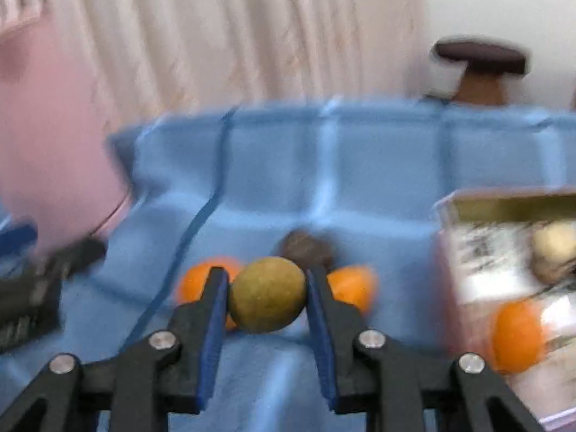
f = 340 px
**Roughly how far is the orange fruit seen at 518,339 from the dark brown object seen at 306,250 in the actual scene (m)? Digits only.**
0.140

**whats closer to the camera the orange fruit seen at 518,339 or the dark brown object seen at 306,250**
orange fruit

